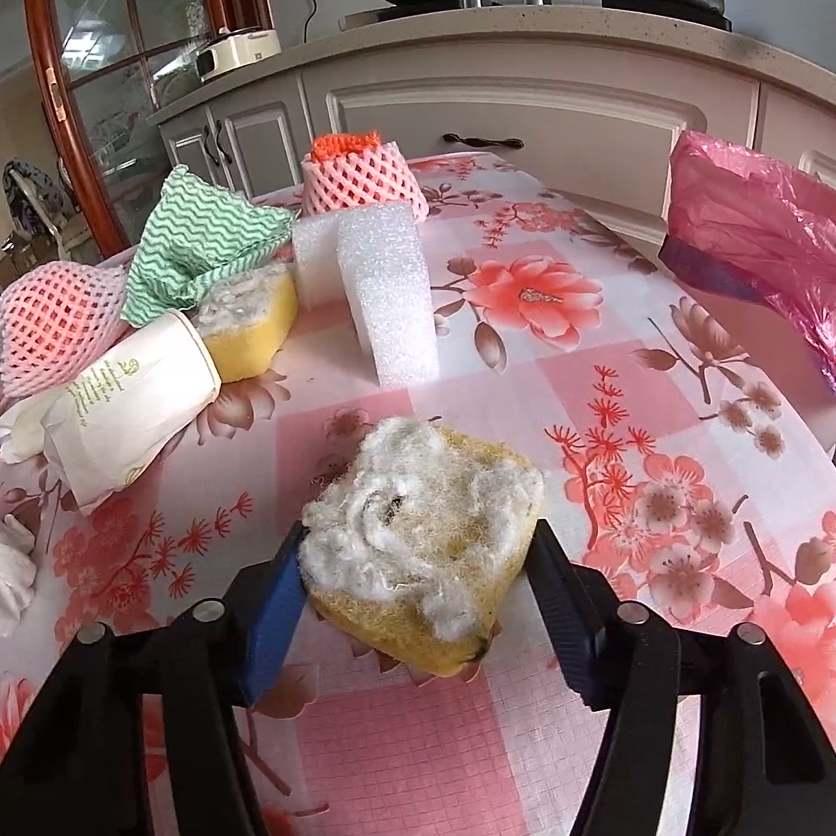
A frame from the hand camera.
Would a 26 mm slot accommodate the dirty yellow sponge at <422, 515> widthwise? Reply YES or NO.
NO
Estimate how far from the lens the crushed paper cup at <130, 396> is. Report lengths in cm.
I'd say 14.5 cm.
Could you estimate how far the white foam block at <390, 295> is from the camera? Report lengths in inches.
About 5.9 in.
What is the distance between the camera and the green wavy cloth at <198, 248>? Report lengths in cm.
Around 22.3 cm.
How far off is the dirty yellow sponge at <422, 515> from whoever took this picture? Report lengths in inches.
Somewhere near 4.3 in.
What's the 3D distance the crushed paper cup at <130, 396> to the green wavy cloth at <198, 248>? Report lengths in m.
The distance is about 0.127 m.
